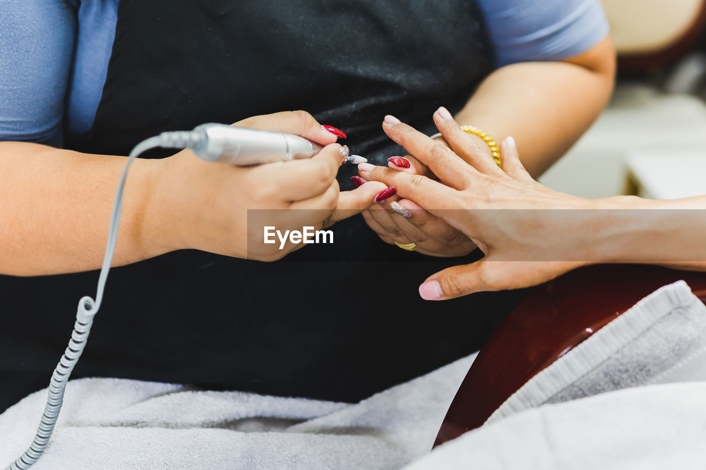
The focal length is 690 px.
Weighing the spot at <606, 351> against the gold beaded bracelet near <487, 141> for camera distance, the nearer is the spot at <606, 351>.
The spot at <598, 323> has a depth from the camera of 50 centimetres.
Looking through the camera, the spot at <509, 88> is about 72 centimetres away.
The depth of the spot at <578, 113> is 75 centimetres.
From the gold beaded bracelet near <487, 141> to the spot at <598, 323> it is 22 centimetres.
